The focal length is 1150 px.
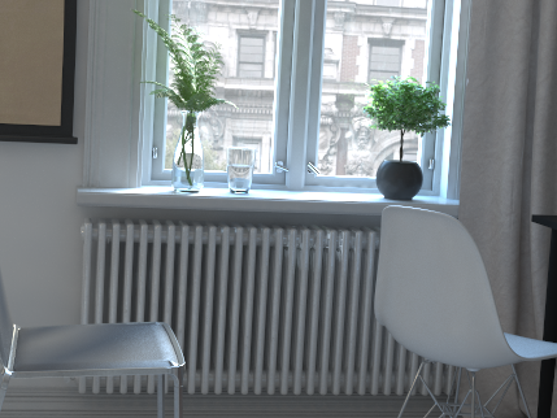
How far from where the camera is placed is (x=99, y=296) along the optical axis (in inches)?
141

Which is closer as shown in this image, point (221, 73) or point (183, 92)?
point (183, 92)

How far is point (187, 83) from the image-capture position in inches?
142

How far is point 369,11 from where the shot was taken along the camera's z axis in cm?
391

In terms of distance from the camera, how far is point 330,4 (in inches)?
153

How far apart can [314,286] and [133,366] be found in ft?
3.83

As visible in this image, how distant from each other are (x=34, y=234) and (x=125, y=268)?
33cm

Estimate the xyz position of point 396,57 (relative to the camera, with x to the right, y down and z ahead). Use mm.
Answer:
(404, -518, 3950)

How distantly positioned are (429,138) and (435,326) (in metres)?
1.16

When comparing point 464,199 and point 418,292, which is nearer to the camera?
point 418,292

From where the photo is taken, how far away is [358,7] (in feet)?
12.8

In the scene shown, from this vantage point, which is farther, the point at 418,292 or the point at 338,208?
the point at 338,208

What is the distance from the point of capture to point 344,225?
12.7ft

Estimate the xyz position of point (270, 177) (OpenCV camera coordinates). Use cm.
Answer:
(-3, -11, 389)

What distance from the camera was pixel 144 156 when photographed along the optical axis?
3777mm

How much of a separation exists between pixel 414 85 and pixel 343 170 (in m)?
0.43

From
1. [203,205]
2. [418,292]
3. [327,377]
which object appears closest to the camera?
[418,292]

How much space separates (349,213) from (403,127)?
0.32 m

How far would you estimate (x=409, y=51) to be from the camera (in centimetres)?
395

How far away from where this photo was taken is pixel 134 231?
3.62 m

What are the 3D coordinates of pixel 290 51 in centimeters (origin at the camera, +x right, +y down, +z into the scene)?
(4, -53, 385)

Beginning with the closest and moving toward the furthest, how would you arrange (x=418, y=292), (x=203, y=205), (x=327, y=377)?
(x=418, y=292) < (x=203, y=205) < (x=327, y=377)

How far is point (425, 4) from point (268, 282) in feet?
3.59
